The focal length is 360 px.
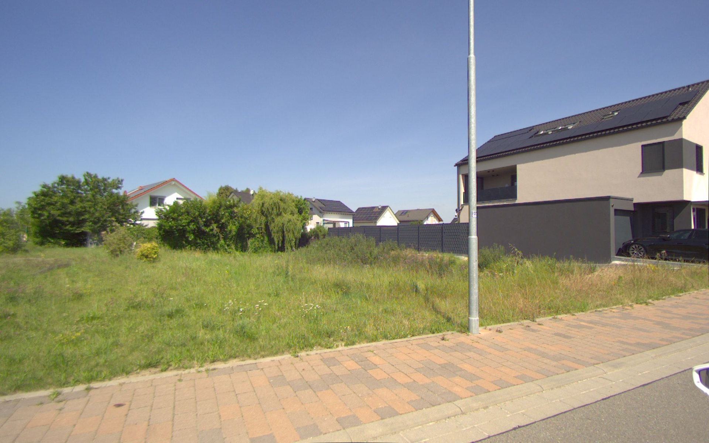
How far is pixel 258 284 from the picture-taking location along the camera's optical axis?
8.43 meters

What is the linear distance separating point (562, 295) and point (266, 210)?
1379 inches

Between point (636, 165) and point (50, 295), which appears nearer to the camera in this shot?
point (50, 295)

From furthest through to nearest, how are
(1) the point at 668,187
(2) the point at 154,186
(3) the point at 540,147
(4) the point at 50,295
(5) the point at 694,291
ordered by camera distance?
1. (2) the point at 154,186
2. (3) the point at 540,147
3. (1) the point at 668,187
4. (5) the point at 694,291
5. (4) the point at 50,295

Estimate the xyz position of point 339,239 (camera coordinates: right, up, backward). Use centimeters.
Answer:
(-170, -141, -3465)

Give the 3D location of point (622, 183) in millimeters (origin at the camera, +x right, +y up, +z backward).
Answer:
(13767, 2035, -18913)

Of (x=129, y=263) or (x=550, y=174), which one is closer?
(x=129, y=263)

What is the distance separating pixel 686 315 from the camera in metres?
6.17

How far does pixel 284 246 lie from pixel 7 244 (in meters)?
22.0

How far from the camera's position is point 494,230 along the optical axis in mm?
22478

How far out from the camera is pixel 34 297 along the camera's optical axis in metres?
6.58

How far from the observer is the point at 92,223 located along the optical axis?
3001 cm

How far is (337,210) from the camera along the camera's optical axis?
2992 inches

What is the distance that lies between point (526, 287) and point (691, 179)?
17842 millimetres

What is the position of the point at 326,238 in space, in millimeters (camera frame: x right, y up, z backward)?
(-3080, -1338, -36027)

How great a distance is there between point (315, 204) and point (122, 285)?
65.0m

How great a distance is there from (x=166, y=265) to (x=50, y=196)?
26125 mm

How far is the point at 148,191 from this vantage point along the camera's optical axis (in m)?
45.9

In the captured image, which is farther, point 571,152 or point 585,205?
point 571,152

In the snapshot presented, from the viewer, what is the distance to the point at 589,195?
17875 millimetres

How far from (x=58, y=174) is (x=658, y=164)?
135 feet

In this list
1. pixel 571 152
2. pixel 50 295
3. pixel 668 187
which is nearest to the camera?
pixel 50 295

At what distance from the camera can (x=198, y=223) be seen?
3525 cm
